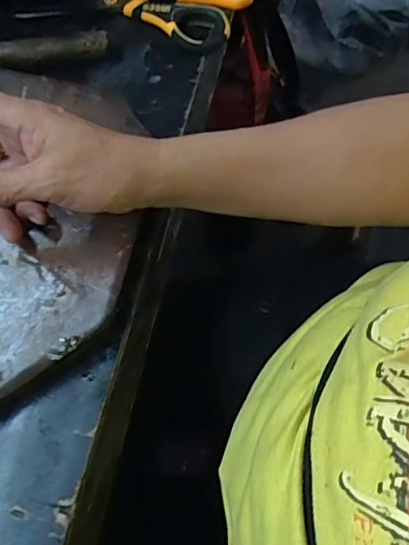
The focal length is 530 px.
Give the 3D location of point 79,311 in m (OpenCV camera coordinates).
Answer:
(-0.080, 0.025, 0.341)

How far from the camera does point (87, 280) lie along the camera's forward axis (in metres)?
0.350

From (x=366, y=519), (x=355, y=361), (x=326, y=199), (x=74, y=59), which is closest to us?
(x=366, y=519)

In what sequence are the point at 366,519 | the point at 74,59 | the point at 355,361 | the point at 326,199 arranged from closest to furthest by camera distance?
the point at 366,519, the point at 355,361, the point at 326,199, the point at 74,59

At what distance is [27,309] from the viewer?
34.4cm

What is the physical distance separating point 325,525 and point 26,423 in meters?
0.188

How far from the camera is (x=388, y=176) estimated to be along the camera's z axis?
32.8 centimetres

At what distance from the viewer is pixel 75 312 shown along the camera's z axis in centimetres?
34.1

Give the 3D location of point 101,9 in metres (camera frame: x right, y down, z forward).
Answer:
(-0.089, -0.230, 0.459)

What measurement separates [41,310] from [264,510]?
18.5 centimetres

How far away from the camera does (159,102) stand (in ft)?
1.395

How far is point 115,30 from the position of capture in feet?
1.492

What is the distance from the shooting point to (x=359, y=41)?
1.270m

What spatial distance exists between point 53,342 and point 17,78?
0.718 feet

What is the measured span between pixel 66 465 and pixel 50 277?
117 mm

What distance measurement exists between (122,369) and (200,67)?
0.833ft

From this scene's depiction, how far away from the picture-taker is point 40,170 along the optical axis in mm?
306

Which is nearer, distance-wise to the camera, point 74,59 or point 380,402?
point 380,402

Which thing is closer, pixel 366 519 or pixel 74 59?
pixel 366 519

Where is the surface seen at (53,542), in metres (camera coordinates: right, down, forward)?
(-0.086, 0.154, 0.308)

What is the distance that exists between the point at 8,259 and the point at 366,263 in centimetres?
30.7

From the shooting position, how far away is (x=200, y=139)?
32.9 centimetres

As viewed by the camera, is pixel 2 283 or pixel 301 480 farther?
pixel 2 283
